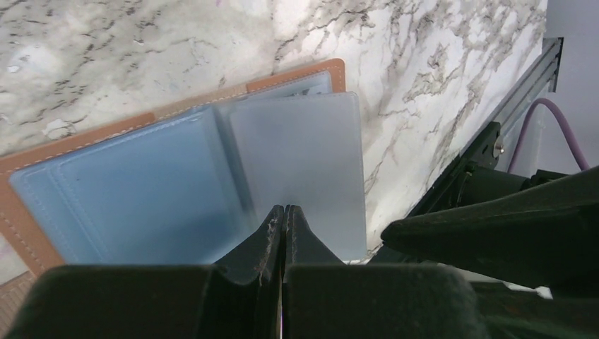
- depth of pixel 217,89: 0.139 m
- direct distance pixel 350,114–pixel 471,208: 0.066 m
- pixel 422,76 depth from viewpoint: 0.248 m
